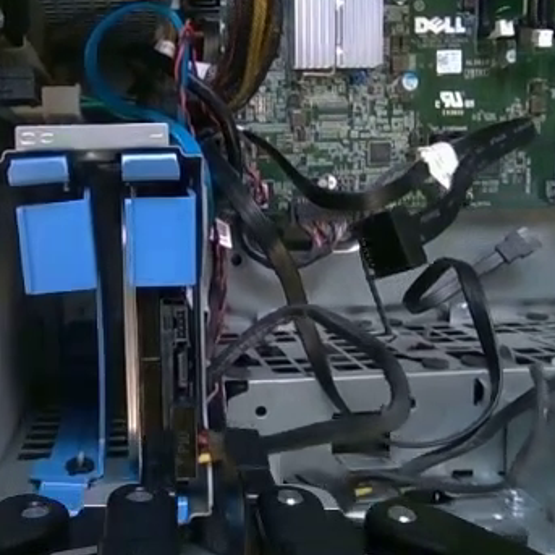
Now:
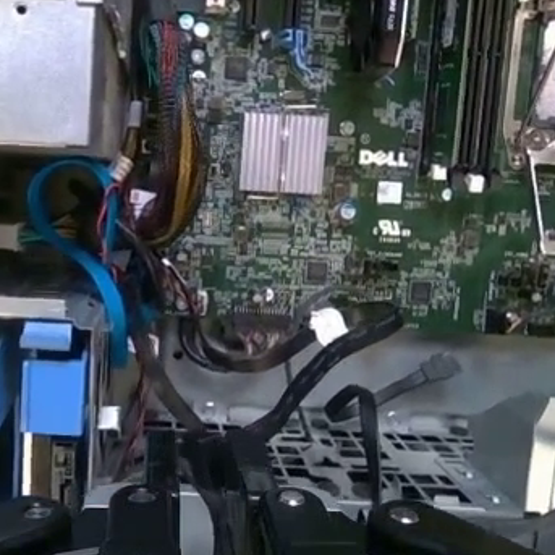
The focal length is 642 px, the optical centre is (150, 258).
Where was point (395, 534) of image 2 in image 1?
on the gripper
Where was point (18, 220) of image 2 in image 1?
[76, 84]
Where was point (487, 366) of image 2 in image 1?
out of view
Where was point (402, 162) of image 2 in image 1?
[459, 28]
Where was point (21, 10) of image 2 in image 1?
out of view
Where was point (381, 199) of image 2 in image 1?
[440, 70]
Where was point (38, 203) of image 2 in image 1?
[96, 63]
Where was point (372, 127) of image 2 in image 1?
out of view
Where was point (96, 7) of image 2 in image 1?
out of view
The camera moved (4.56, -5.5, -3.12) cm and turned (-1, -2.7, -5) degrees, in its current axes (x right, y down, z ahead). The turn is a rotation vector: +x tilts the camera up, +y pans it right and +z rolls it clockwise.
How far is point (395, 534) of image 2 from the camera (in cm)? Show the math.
In image 1: it moves with the camera, so can't triangulate
Depth ≈ 10.5 cm
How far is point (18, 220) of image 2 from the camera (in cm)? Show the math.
In image 1: (76, 84)
Lens distortion: small
Corrected for the turn = (76, 84) rotated by (1, 2.7, 5) degrees = (122, 68)
Shift in y = 68 - 220 = -152 px
Pixels from centre = 68 - 258 = -190 px
Depth = (focal length × move down - pixels from centre × move ahead) / shift = (642 × (-5.5) - (-190) × (-3.12)) / (-152) = (-3531 - 592.8) / (-152) = -4123.8 / (-152) = 27.1 cm
